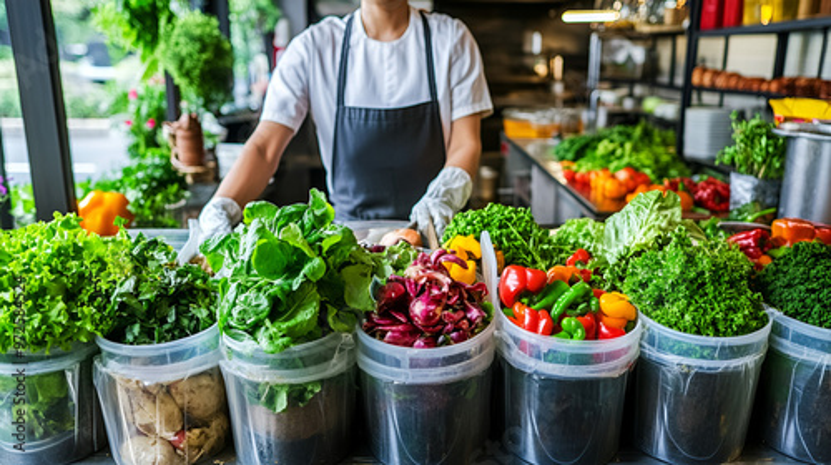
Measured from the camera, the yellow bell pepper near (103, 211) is 7 ft away.
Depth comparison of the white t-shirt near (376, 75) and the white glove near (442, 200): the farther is the white t-shirt.
